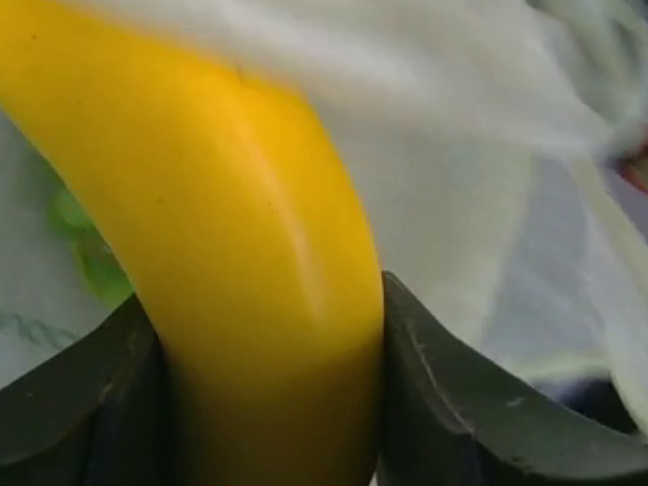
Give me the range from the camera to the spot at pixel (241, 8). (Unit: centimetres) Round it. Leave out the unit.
11
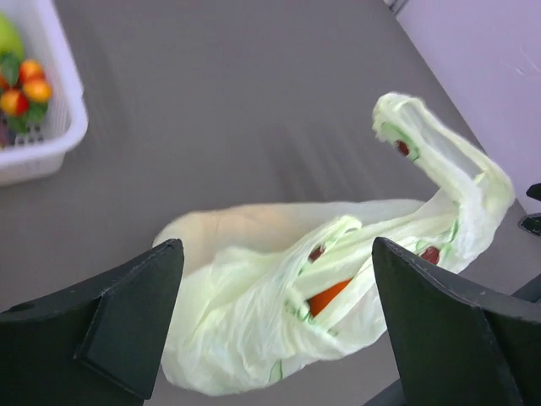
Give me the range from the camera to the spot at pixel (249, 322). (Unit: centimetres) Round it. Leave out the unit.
26
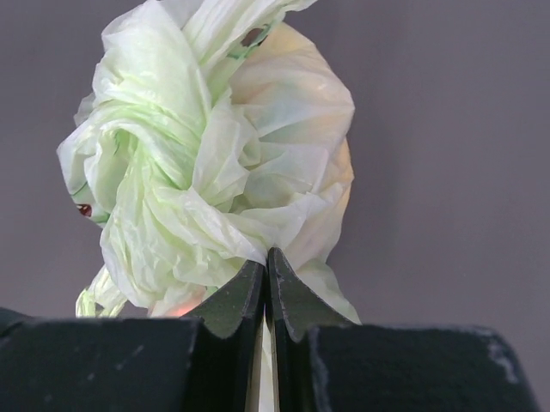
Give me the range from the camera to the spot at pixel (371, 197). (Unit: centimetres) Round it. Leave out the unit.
29
